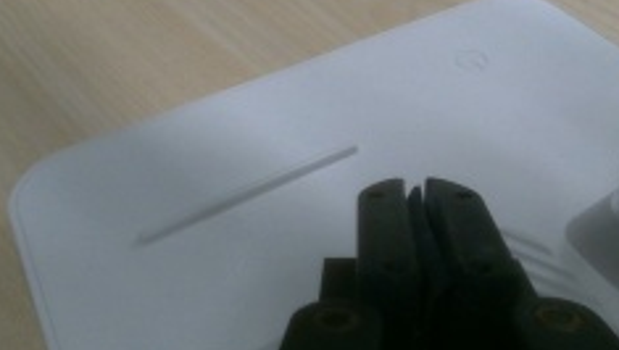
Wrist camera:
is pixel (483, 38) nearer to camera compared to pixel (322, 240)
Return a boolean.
false

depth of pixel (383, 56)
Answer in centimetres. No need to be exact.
17 cm.

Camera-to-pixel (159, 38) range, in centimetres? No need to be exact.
It's roughly 20 cm from the lens.

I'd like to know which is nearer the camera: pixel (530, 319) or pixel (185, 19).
Pixel (530, 319) is closest.

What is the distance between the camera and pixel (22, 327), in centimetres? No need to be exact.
Roughly 13 cm from the viewpoint.

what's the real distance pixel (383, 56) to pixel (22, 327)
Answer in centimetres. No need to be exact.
Around 12 cm.

